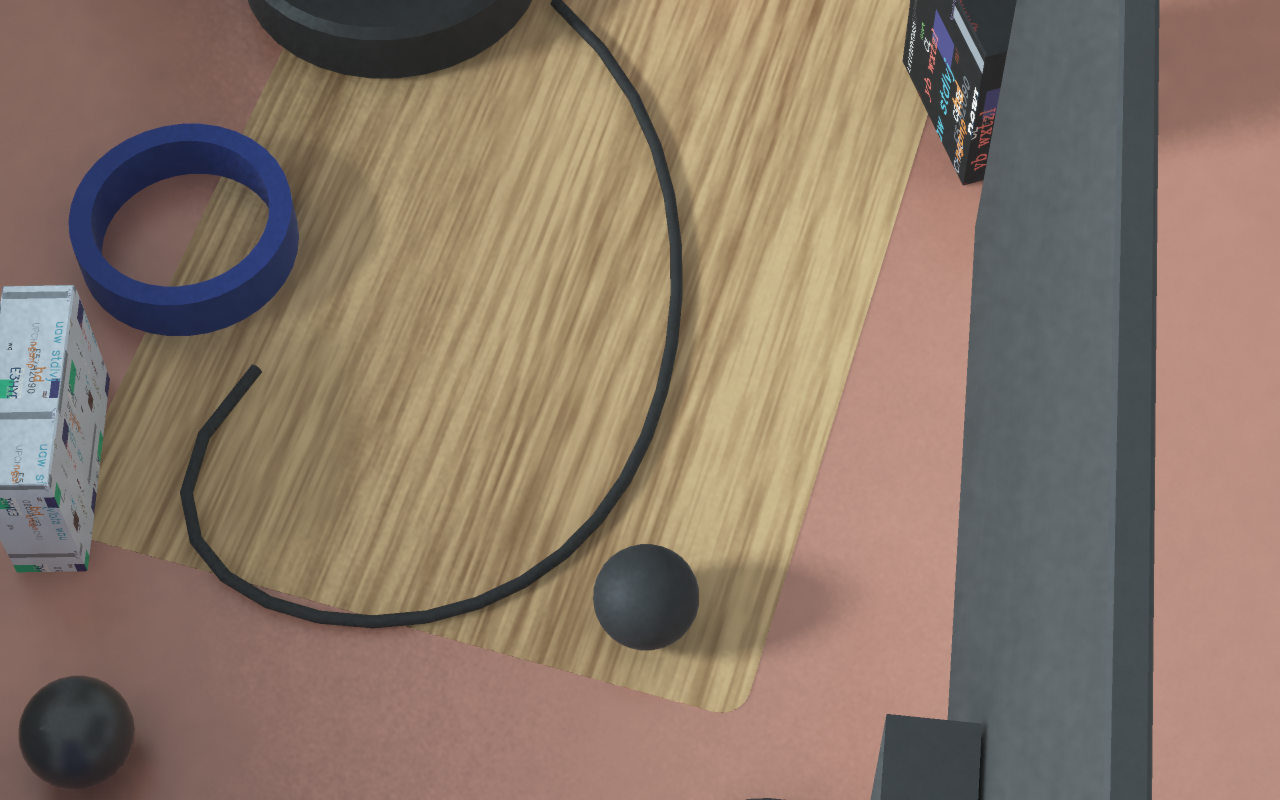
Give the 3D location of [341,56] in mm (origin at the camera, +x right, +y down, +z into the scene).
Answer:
(-133, -154, 1093)

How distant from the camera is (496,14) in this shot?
3.602ft

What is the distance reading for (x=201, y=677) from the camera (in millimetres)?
956

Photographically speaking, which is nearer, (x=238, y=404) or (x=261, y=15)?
(x=238, y=404)

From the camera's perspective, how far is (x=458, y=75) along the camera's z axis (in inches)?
43.63

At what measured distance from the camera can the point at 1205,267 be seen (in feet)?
3.445

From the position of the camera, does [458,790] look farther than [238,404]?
No

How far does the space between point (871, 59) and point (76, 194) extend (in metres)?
0.359

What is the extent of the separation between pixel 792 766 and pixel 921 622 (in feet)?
0.264

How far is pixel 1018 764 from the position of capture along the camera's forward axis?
548 mm

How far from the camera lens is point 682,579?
0.935m

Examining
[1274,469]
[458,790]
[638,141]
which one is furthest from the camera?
[638,141]

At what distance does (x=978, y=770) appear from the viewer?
24.93 inches

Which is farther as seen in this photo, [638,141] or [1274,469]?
[638,141]

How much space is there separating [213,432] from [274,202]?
0.346ft

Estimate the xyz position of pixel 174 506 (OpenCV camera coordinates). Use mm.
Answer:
(-190, 43, 995)

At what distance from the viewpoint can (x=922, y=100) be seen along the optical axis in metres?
1.095

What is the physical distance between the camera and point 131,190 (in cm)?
107.2

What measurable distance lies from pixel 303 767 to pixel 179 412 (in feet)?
0.559

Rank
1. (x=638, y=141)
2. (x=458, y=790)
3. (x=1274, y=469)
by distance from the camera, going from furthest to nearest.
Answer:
(x=638, y=141) → (x=1274, y=469) → (x=458, y=790)

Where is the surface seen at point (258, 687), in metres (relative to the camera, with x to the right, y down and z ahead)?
(-0.149, 0.112, 0.953)

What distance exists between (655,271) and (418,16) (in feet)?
0.518

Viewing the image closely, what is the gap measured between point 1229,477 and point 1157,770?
0.442ft
